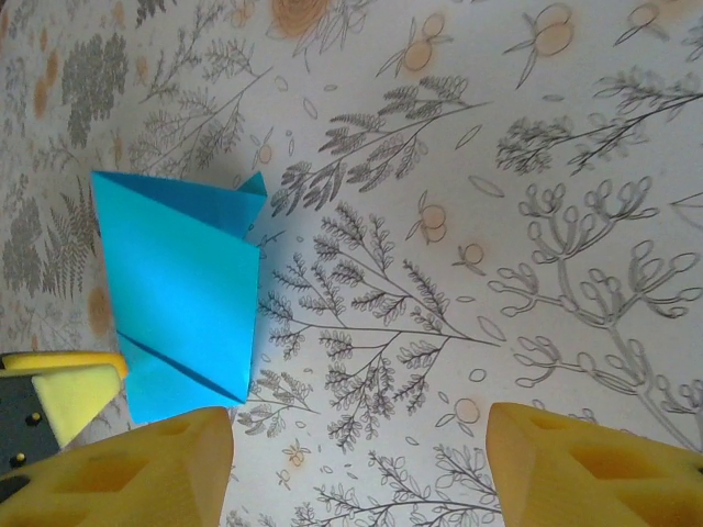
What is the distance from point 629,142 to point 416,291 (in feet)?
0.27

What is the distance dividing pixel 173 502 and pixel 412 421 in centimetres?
11.3

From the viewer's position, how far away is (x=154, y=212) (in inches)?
7.55

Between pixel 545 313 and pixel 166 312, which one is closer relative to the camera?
pixel 545 313

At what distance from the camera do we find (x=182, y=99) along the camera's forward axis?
10.18 inches

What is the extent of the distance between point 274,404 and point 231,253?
82mm

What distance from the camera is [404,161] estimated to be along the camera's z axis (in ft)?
0.53

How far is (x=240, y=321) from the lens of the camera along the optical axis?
20.1 centimetres

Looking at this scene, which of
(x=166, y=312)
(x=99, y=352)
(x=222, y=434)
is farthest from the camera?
(x=99, y=352)

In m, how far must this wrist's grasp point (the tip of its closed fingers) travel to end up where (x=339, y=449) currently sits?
0.10

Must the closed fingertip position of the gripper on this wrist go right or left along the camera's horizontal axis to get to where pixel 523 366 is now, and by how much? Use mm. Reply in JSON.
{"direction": "right", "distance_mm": 53}

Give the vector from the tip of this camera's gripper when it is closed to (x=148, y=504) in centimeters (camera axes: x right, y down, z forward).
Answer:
(-3.0, -0.2, -3.4)

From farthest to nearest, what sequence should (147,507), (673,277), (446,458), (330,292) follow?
(330,292), (446,458), (673,277), (147,507)

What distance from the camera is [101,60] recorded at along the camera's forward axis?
32.9 cm

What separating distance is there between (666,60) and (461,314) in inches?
3.65

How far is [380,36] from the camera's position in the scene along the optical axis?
168 mm

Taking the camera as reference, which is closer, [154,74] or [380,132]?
[380,132]

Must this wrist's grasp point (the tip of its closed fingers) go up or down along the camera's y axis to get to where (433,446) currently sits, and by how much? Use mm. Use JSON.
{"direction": "down", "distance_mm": 32}

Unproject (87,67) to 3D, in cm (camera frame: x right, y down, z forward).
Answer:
(-21.9, -16.0, 34.7)

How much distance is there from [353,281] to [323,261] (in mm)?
19

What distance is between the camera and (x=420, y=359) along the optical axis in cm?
16.1

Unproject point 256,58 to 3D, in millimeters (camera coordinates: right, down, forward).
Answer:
(-50, -103, 215)

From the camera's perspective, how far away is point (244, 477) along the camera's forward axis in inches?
9.08

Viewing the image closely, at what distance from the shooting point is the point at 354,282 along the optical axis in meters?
0.18

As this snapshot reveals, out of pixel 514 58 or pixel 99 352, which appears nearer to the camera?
pixel 514 58

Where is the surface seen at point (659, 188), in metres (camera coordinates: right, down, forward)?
(0.082, -0.020, 0.114)

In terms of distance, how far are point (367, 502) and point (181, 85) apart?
9.83 inches
